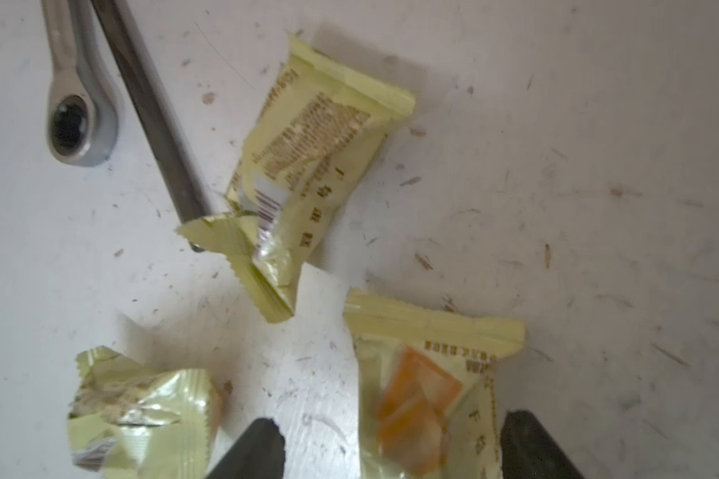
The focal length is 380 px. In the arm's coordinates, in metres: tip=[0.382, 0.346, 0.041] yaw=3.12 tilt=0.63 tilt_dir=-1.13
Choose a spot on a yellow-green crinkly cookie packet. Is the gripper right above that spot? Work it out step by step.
Yellow-green crinkly cookie packet: pixel (427, 420)
Going straight down, the gripper lands at: (388, 435)
Error right in the image ≈ 0.010 m
Error up in the image ≈ 0.004 m
Image right, in the arm's axes = (cos(yaw), sin(yaw)) = (cos(3.12), sin(3.12)) = (-1.000, 0.022)
Image up, in the arm's axes = (-sin(yaw), cos(yaw)) = (-0.022, -1.000)
Move = error right × image right + error up × image up = 0.010 × (-1.000, 0.022) + 0.004 × (-0.022, -1.000) = (-0.010, -0.004) m
Goal = tip + move = (0.382, 0.346) + (-0.010, -0.004) = (0.372, 0.342) m
Length of the move = √((-0.010)² + (-0.004)²) = 0.011 m
Lined up (within 0.02 m)? 0.011 < 0.02, so yes
